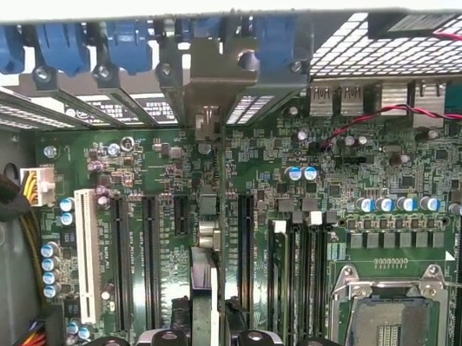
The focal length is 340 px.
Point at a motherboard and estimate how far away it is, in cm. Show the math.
Position in the image: (333, 242)
Endpoints: (43, 262), (459, 240)
Span in pixels = sqrt((459 - 43)^2 + (262 - 240)^2) = 417 px
True span: about 27.0 cm
Distance from the camera = focal length * true span / span in pixels = 340 * 27.0 / 417 = 22.0 cm
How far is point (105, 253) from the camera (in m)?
0.226
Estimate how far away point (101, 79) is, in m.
0.110
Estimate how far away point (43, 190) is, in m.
0.203
